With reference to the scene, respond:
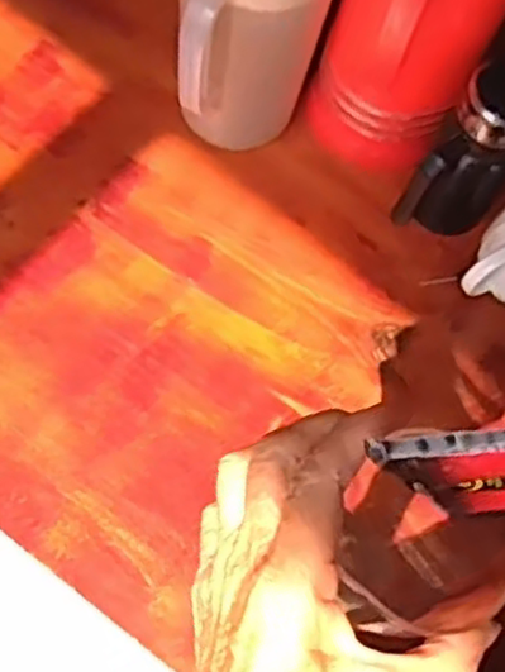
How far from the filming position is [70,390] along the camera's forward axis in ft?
2.392

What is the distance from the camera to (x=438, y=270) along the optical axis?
814 millimetres

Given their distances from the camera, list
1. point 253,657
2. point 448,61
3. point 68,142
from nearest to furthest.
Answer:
point 253,657 → point 448,61 → point 68,142

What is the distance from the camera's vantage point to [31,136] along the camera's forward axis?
0.827 metres

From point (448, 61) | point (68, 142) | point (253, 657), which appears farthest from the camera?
point (68, 142)

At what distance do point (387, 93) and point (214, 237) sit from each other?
184 mm

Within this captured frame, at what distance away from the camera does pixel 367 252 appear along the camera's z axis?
0.818 metres

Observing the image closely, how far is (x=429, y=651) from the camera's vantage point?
294mm

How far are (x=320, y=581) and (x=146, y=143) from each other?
62.2cm

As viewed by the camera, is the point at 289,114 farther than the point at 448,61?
Yes

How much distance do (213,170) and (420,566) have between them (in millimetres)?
539

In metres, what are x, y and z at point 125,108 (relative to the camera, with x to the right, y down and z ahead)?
(-0.119, -0.209, 0.845)

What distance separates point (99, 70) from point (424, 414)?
439 mm

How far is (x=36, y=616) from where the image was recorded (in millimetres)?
1121

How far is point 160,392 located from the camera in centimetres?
74.4

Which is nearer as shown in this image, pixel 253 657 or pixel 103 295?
pixel 253 657

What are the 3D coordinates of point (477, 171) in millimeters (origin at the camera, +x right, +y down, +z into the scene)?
(183, -133, 777)

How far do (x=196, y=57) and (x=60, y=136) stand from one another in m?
0.198

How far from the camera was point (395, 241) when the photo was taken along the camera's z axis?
2.717 feet

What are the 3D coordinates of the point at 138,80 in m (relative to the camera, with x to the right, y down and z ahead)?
(-0.108, -0.236, 0.854)

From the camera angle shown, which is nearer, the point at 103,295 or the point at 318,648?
the point at 318,648

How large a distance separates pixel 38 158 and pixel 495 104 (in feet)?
1.280

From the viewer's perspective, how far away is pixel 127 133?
0.836 metres
